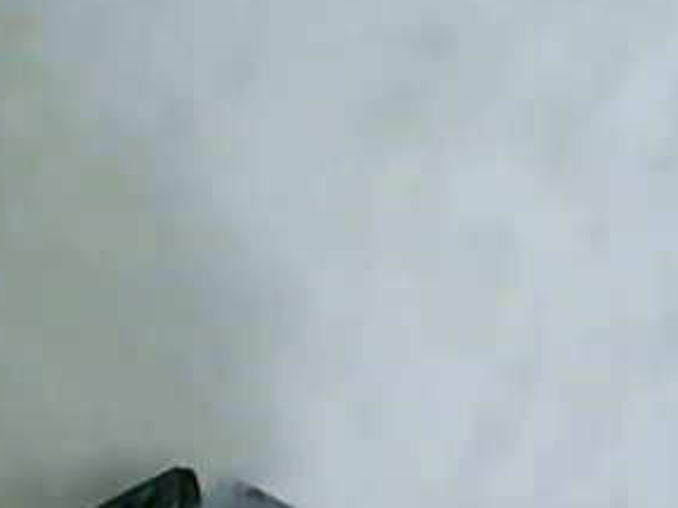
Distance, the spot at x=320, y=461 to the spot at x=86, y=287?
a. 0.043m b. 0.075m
a

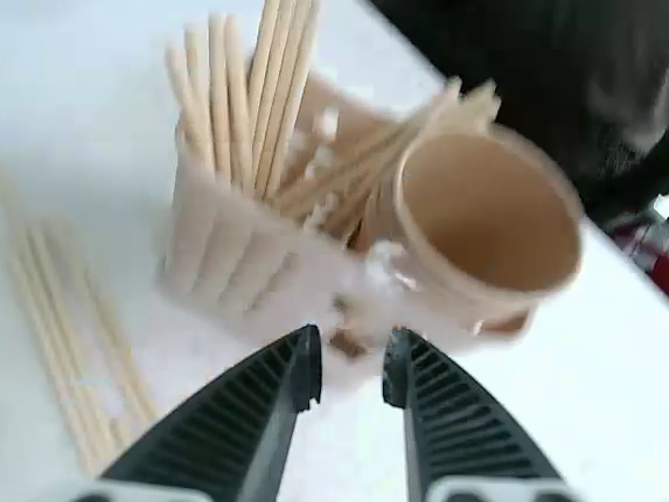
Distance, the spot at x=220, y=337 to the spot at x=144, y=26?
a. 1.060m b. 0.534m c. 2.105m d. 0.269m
d

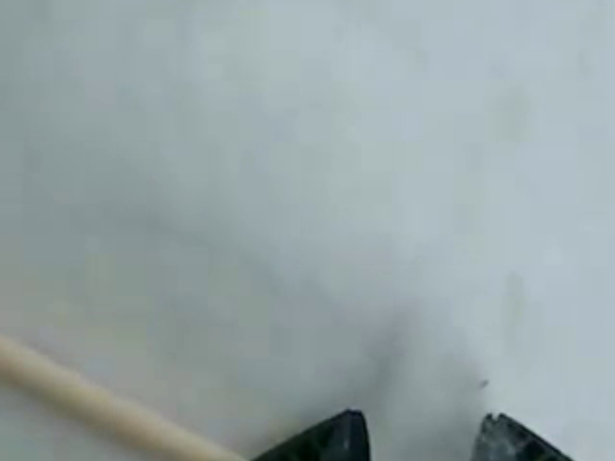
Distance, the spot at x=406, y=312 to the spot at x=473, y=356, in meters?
0.016m

